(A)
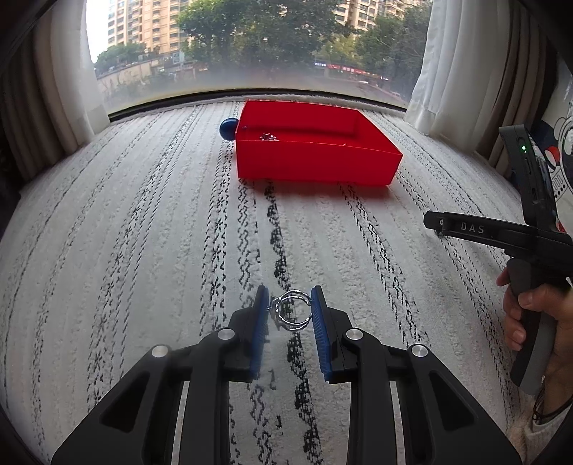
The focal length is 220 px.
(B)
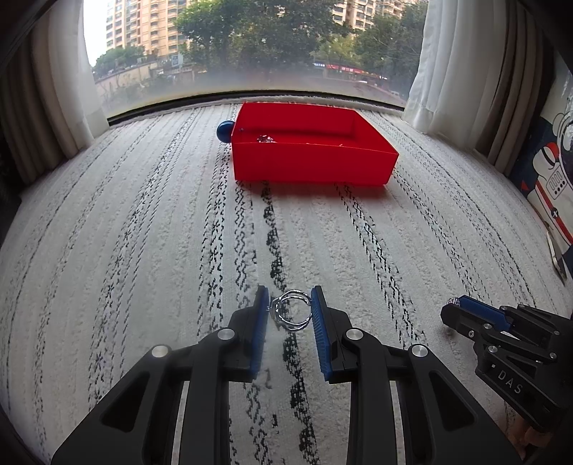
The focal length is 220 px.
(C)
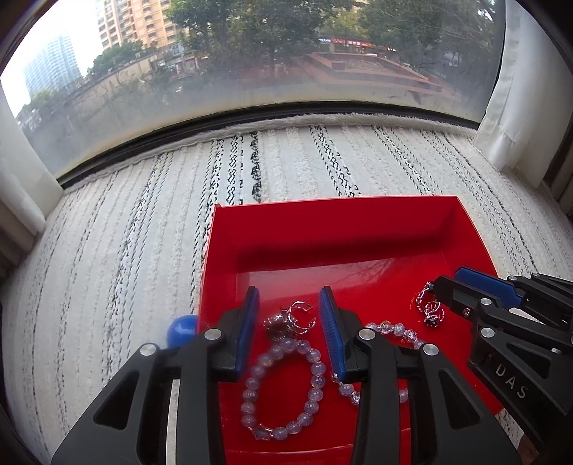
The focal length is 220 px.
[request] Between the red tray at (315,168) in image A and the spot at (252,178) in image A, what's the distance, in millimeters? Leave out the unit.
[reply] 76
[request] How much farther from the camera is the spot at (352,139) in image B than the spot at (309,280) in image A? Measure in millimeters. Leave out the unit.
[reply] 192
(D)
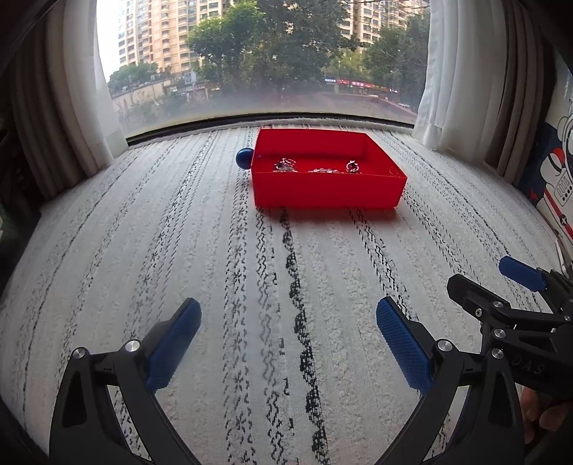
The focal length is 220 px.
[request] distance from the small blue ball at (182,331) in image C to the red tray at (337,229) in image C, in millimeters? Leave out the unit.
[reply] 132
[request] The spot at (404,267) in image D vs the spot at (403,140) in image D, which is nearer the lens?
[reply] spot at (404,267) in image D
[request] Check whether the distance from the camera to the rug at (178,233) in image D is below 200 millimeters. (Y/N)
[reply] N
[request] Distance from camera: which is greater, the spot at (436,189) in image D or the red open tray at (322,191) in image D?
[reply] spot at (436,189) in image D
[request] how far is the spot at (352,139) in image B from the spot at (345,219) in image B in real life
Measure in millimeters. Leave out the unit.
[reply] 222
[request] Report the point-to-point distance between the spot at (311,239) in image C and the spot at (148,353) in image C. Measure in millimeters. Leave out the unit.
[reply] 142
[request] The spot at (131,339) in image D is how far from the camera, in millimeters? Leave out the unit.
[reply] 152
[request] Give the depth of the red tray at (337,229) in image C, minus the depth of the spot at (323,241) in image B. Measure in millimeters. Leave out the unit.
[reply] -33
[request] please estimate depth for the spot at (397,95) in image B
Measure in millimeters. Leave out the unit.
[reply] 547
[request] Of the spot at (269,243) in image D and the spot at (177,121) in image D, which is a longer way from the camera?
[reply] spot at (177,121) in image D
